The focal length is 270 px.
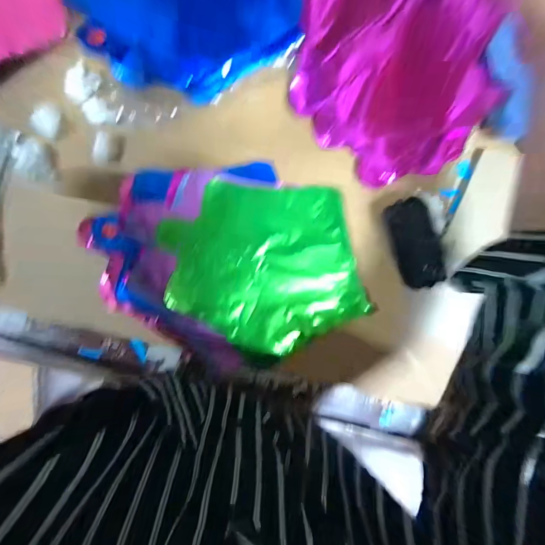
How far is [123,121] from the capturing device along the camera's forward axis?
30.8 cm

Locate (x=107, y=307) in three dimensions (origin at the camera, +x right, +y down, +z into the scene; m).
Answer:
(-0.205, 0.043, 0.335)

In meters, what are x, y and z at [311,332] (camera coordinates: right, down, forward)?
(0.051, 0.079, 0.355)

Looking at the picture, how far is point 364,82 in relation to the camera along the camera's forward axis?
0.308 metres

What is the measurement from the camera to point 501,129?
12.56 inches

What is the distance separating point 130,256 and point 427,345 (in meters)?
0.380

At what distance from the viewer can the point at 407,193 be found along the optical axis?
1.094ft

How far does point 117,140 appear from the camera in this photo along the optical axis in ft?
1.016

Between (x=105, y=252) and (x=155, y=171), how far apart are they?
112mm

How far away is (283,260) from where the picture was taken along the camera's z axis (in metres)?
0.344

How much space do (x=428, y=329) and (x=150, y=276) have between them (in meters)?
0.349

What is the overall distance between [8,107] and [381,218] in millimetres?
447

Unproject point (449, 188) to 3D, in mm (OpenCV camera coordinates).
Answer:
(225, -107, 344)

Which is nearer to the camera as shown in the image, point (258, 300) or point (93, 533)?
point (93, 533)

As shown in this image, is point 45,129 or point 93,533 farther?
point 45,129

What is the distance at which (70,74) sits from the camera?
0.292 meters

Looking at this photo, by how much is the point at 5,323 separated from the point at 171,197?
25.1cm

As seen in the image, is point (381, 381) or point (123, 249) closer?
point (123, 249)

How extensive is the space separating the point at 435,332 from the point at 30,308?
0.496 metres

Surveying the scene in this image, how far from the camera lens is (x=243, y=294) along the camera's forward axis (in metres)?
0.346

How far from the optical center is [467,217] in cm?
32.7
